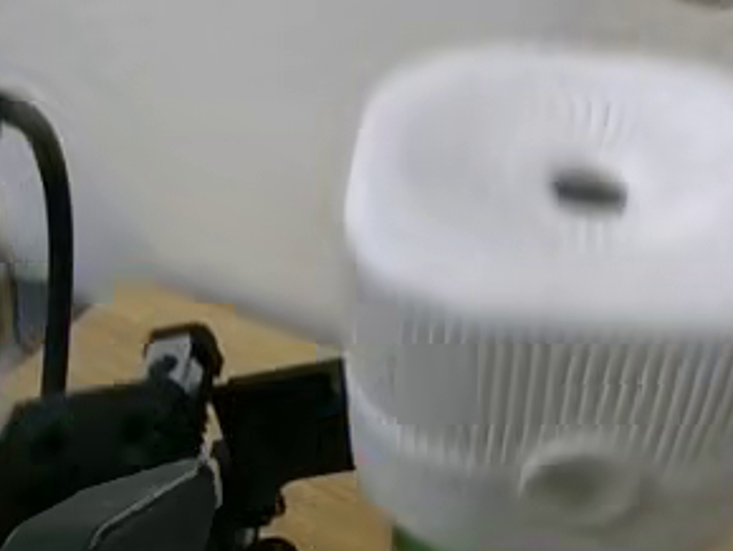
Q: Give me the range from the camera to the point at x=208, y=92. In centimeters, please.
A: 44.8
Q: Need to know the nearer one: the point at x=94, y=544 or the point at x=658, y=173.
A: point at x=94, y=544
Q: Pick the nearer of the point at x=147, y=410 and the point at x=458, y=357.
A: point at x=458, y=357
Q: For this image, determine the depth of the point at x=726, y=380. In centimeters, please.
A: 8.9
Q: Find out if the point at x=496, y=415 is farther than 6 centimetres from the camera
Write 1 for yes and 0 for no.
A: 1
